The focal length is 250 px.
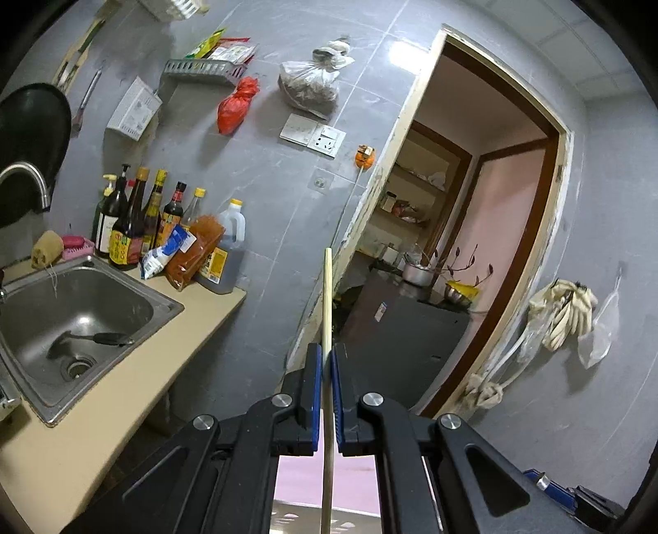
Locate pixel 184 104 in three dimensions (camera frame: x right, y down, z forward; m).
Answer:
(-0.459, -0.594, 0.572)

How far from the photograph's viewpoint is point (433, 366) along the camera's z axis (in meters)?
1.272

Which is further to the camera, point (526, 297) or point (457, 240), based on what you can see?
point (457, 240)

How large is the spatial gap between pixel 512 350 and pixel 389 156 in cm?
75.8

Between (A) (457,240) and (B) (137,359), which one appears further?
(A) (457,240)

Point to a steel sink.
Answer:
[62, 312]

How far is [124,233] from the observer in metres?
0.466

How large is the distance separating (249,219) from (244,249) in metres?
0.099

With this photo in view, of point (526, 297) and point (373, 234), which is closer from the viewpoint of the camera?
point (526, 297)

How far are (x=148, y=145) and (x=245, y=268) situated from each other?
0.548m

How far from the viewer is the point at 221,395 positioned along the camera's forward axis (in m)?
0.856

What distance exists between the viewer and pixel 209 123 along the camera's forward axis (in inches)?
23.60

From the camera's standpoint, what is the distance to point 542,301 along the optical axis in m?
0.670

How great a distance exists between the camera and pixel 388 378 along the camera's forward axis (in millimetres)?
1271

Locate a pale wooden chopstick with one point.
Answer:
(327, 312)

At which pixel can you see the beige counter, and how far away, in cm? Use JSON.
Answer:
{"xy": [123, 390], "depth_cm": 24.6}

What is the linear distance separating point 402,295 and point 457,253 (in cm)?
83.7

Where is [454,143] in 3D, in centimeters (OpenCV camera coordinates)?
(108.5, -120.2, 167.0)

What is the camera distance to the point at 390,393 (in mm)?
1304

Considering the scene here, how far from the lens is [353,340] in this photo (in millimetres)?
1459
